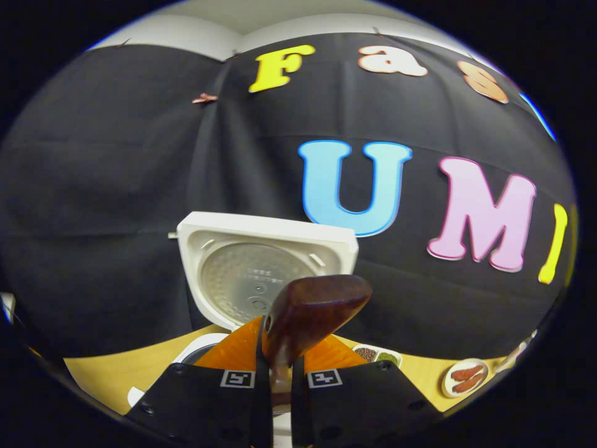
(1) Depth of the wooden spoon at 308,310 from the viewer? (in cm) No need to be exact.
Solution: The depth is 6cm.
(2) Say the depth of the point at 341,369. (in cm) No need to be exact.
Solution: 7cm or so.
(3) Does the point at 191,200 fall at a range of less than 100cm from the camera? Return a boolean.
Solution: true
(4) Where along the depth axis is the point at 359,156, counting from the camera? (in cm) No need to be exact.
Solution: Around 50cm.
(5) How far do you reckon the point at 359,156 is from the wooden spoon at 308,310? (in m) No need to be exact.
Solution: Around 0.53m.
